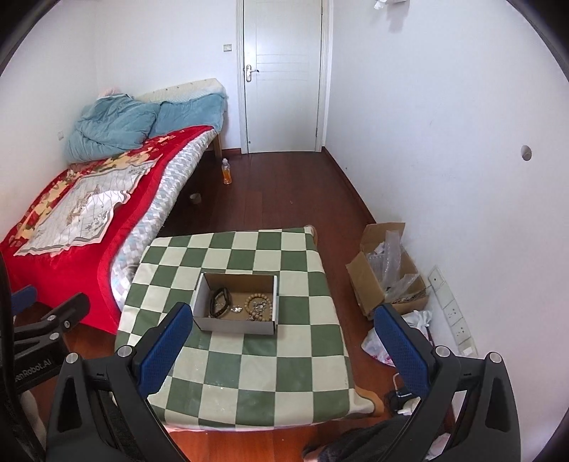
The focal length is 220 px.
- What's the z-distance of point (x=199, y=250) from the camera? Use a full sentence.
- The z-distance from the camera to point (x=199, y=250) is 0.662 metres.
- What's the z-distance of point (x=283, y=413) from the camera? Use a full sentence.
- The z-distance from the camera to point (x=283, y=413) is 0.335 metres.
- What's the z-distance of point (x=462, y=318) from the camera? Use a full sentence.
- The z-distance from the camera to point (x=462, y=318) is 0.590 metres.
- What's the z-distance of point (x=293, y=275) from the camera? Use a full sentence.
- The z-distance from the camera to point (x=293, y=275) is 0.598 metres.
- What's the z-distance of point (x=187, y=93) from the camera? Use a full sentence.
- The z-distance from the camera to point (x=187, y=93) is 1.724 metres.
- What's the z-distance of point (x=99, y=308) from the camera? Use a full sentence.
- The z-distance from the camera to point (x=99, y=308) is 0.553 metres.
